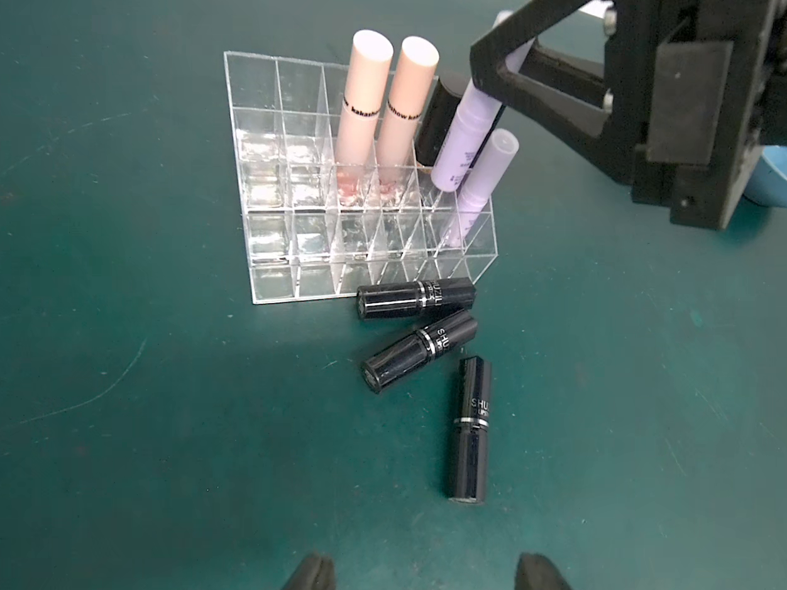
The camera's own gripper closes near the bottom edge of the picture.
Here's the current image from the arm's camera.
alignment offset from the gripper axis to the tilted purple tube at pixel <460, 130> (meters; count right and down as positive) ... (+0.02, -0.08)
axial distance tip to the tilted purple tube at pixel <460, 130> (meters) ... 0.15
